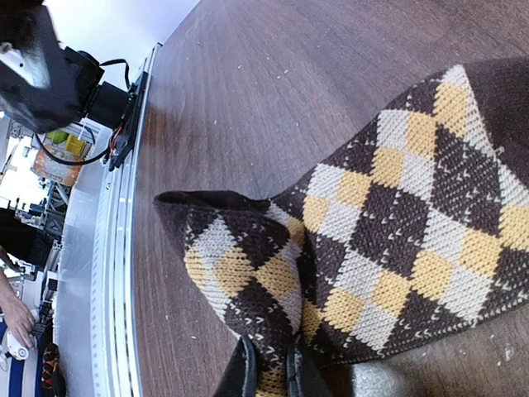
how far is the hand from the argyle sock roll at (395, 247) at the finger tips
Reply in plain English.
About 2.2 in.
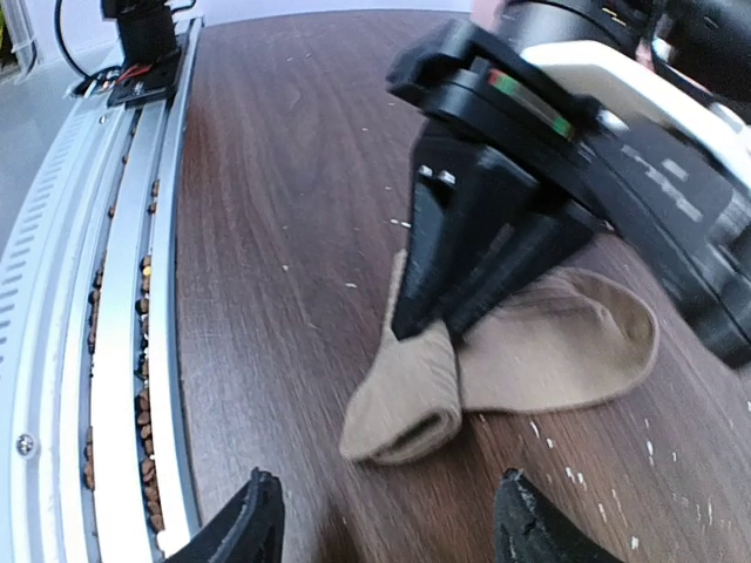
how far is the hand from the tan sock at (572, 343) at the finger tips
Reply in plain English.
About 4.8 in.
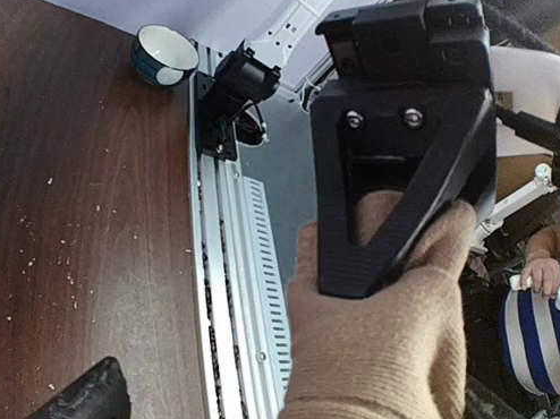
how far is the hand from the bundled tan sock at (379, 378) at the finger tips
Reply in plain English.
About 1.4 in.
